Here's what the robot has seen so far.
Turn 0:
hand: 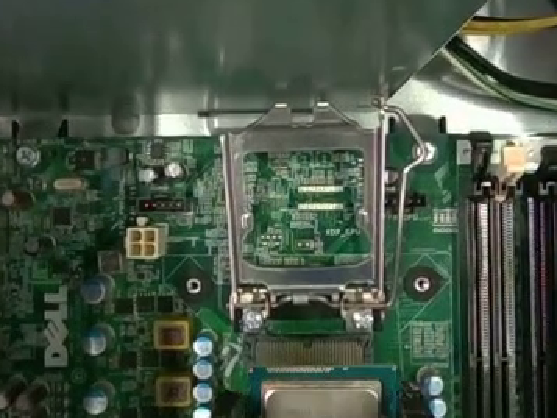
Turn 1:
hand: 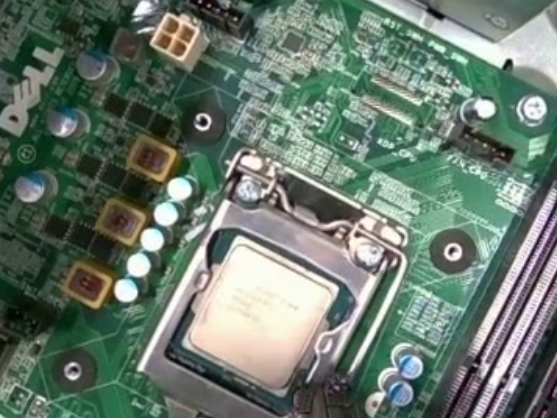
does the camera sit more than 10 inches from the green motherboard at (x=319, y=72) no
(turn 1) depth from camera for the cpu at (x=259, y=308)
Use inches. It's about 6.3 inches away.
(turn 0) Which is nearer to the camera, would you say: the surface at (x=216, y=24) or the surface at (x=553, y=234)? The surface at (x=216, y=24) is closest.
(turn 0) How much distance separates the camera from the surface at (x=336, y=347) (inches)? 8.0 inches, roughly.
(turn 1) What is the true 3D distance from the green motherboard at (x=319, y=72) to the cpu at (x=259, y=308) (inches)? Estimated: 2.5 inches.
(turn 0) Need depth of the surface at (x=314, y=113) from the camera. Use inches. Depth: 7.6 inches.
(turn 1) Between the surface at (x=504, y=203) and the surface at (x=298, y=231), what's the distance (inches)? approx 2.2 inches
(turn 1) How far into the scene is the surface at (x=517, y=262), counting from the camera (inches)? The surface at (x=517, y=262) sits about 6.3 inches away.
